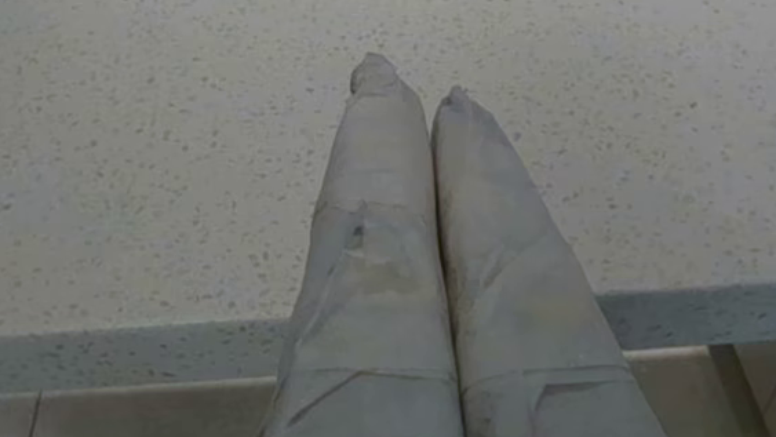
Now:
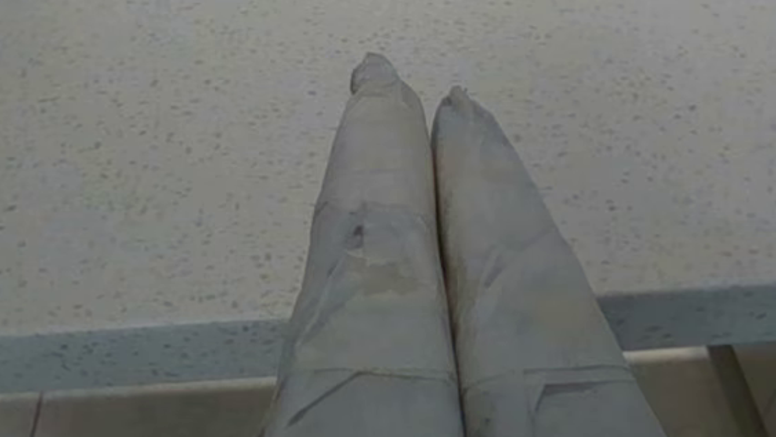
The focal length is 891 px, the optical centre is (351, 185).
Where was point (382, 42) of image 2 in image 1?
[380, 38]
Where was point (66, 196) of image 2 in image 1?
[62, 195]
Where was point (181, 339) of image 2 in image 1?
[177, 340]
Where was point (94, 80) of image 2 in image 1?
[90, 78]
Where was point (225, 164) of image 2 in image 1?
[222, 163]
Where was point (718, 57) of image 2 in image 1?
[719, 53]
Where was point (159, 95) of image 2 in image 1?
[155, 93]
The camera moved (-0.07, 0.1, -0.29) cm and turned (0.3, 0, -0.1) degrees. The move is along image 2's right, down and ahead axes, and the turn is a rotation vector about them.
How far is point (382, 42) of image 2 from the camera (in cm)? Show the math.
Match in image 1: (380, 38)
Lens distortion: small
Corrected for the turn = (380, 38) rotated by (-0.3, 0, 0.1) degrees = (380, 43)
Disparity in x = 380 − 382 = -2 px, too small to triangulate
Estimated depth ≈ 42.4 cm
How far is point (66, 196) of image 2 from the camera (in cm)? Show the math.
Match in image 1: (62, 195)
Lens distortion: small
Corrected for the turn = (62, 195) rotated by (-0.3, 0, 0.1) degrees = (62, 199)
Disparity in x = 62 − 66 = -4 px, too small to triangulate
Estimated depth ≈ 36.6 cm
